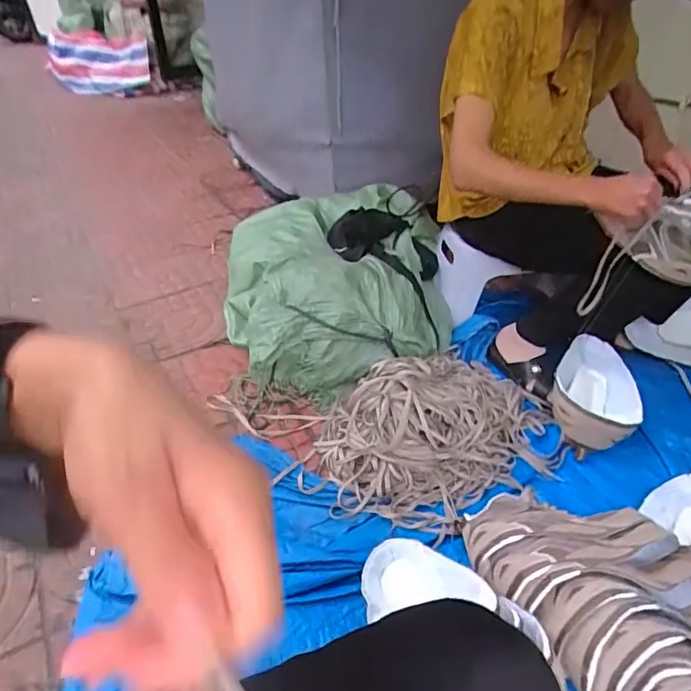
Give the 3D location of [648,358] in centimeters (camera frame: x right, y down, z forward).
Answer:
(69.0, 2.9, 115.4)

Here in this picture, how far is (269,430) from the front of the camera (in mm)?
1034

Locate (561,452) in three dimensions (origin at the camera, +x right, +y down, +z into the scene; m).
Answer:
(0.402, 0.199, 0.944)

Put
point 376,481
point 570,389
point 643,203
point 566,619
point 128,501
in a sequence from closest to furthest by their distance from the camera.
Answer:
point 128,501
point 566,619
point 643,203
point 376,481
point 570,389

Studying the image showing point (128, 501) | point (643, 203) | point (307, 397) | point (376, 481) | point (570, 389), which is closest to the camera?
point (128, 501)

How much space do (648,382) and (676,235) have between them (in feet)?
1.25

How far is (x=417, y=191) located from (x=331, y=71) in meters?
0.38

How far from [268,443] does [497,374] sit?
0.51 meters

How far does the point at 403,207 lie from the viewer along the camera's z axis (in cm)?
127.3

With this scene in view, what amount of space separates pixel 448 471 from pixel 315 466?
240 mm

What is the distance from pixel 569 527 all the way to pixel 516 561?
9.4cm

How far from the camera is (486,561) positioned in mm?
694

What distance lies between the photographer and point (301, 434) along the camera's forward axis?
1.03 metres

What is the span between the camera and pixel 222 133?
103.04 inches

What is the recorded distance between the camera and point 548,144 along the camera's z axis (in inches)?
37.75

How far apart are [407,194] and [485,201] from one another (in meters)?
0.34

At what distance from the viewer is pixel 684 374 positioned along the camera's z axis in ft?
3.60

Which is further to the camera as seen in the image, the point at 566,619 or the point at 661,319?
the point at 661,319

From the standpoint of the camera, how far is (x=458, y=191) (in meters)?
1.00

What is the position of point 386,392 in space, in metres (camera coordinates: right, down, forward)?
(0.071, 0.082, 0.880)

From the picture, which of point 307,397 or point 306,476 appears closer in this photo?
point 306,476

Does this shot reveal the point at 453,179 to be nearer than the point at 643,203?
No

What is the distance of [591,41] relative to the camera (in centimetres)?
88.2
